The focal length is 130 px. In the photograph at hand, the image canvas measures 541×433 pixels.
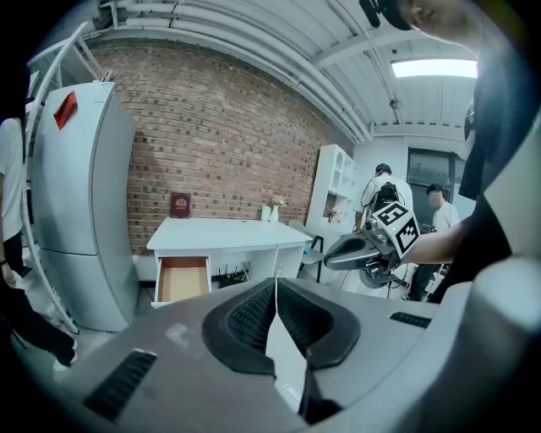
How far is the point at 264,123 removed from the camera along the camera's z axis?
1233 mm

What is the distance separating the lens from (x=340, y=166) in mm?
1722

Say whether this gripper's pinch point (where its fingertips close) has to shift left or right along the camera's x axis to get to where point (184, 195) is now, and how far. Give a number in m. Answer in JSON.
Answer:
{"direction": "left", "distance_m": 0.769}

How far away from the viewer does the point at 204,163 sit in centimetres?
102.6

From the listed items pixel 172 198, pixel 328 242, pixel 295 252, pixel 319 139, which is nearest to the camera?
pixel 172 198

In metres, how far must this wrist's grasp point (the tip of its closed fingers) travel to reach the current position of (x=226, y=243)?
0.721

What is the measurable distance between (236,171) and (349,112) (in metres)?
1.900

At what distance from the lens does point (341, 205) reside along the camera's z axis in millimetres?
2163

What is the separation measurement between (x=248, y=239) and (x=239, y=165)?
2.552 ft

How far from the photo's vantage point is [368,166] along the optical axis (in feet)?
7.055

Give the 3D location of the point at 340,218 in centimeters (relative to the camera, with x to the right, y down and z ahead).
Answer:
(118.3, 2.3, 212.6)

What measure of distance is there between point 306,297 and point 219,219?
1.279 metres

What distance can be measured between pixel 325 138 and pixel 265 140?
3.903ft

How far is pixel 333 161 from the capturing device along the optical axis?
5.199 feet

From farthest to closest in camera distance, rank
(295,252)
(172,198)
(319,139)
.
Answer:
(319,139), (295,252), (172,198)

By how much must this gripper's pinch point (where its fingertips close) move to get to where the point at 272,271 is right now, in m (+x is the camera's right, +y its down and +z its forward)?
(-0.016, 0.415, 0.938)

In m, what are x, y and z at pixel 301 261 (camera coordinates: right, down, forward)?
(0.300, 0.481, 1.327)

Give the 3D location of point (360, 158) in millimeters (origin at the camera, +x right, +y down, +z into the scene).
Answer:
(1847, -1251, 2280)

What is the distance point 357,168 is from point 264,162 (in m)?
1.901

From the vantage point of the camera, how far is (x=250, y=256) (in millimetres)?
1442

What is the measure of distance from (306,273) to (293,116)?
2.212 metres

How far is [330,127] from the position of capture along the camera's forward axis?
1846 mm

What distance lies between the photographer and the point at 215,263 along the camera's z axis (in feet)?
4.001

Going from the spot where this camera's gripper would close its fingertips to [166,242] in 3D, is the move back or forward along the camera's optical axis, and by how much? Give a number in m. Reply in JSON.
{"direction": "forward", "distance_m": 0.464}

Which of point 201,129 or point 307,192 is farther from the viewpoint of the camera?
point 307,192

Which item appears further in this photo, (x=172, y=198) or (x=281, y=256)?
(x=281, y=256)

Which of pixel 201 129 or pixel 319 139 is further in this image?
pixel 319 139
